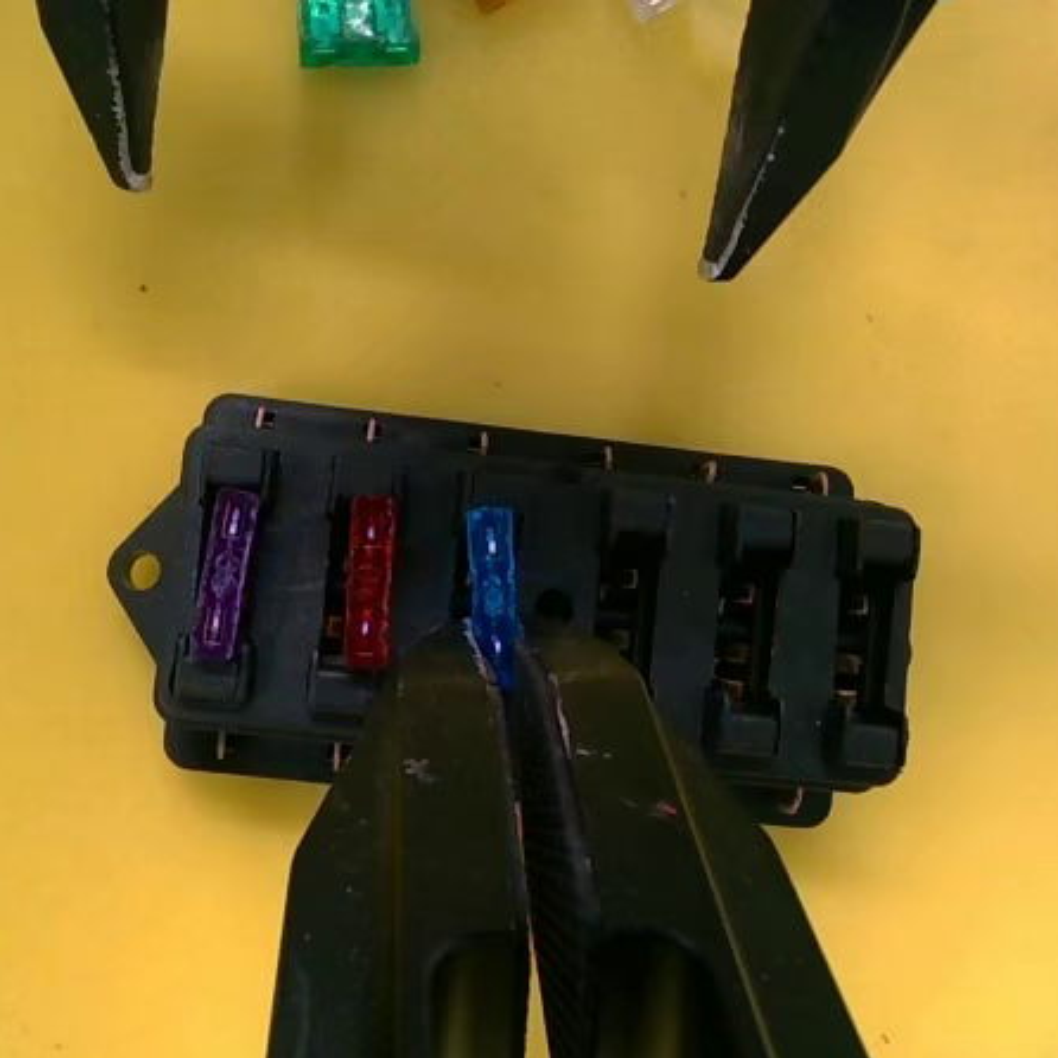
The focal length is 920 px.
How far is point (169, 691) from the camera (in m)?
0.11
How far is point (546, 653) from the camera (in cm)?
8.8
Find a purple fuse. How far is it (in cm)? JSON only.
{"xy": [233, 515], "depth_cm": 11.1}
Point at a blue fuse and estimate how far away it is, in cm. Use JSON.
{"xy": [492, 523], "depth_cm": 10.5}
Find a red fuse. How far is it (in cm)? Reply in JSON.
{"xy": [371, 539], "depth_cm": 11.2}
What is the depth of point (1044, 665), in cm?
13.5
